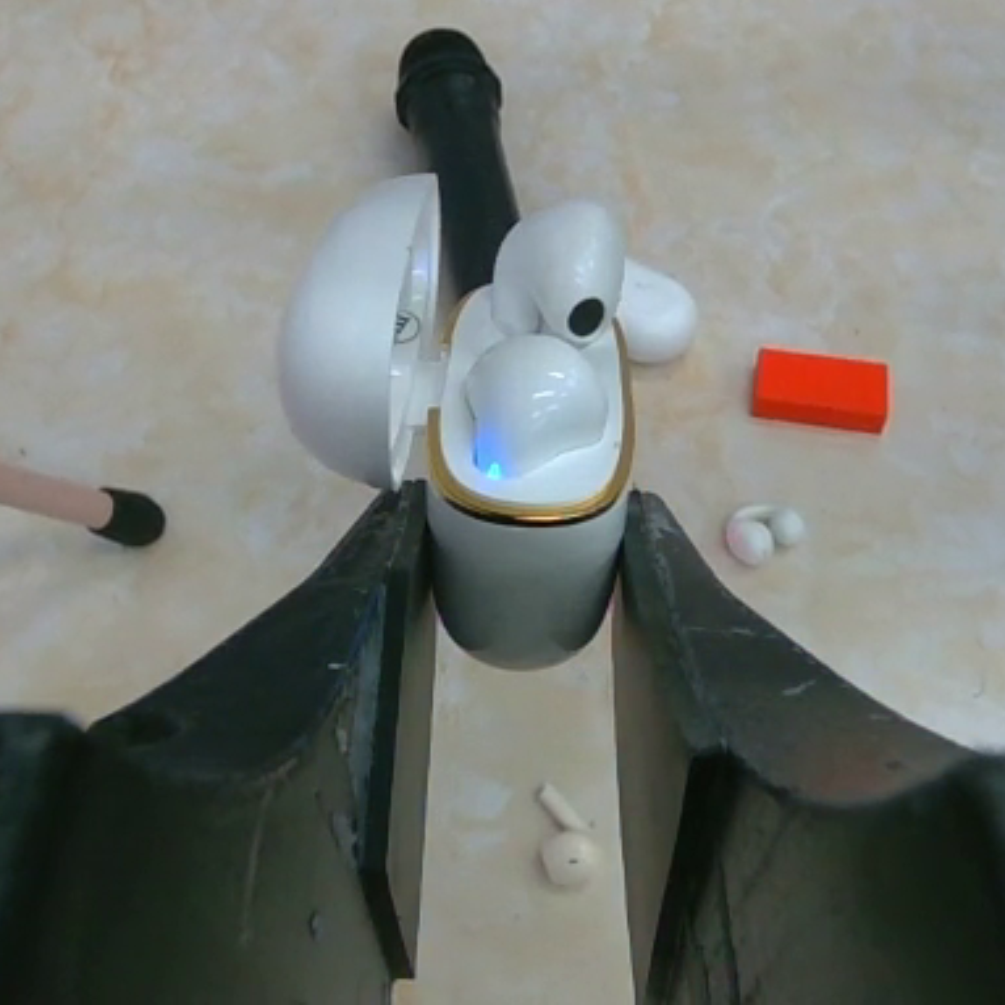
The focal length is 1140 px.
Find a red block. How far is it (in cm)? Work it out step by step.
Position in the image: (822, 389)
Edge pixels: (753, 381), (889, 399)
Size in the image = sqrt((889 - 753)^2 + (399 - 381)^2) = 137 px
Actual size ≈ 5.2 cm
Distance from the camera = focal length * actual size / size in the image = 1140 * 5.2 / 137 = 43.3 cm
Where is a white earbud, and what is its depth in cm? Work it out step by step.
Position in the image: (560, 263)
Edge pixels: (498, 260), (622, 279)
Size in the image = sqrt((622 - 498)^2 + (279 - 260)^2) = 125 px
Actual size ≈ 1.5 cm
Distance from the camera = focal length * actual size / size in the image = 1140 * 1.5 / 125 = 13.7 cm
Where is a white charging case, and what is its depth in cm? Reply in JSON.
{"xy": [373, 347], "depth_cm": 11.6}
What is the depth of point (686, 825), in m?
0.070
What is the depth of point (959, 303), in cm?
47.7
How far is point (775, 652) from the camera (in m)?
0.092
